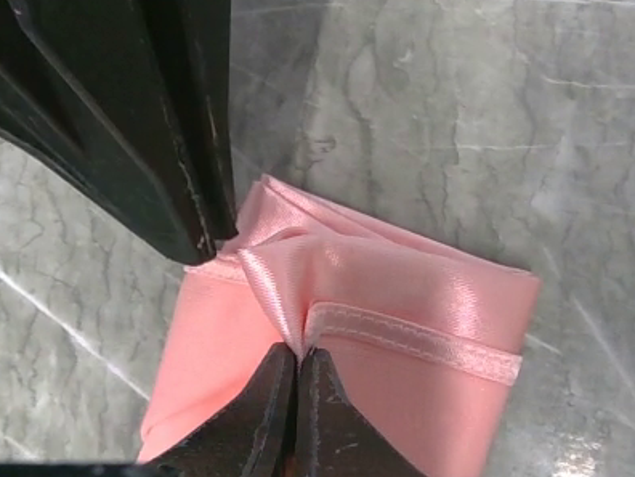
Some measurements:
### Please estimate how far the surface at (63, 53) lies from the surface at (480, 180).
0.114 m

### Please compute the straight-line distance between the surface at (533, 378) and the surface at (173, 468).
0.120 m

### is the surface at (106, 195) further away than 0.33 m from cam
no

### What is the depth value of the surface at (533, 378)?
0.168 m

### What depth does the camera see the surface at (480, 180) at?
0.176 m

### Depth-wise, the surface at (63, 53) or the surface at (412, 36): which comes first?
the surface at (63, 53)

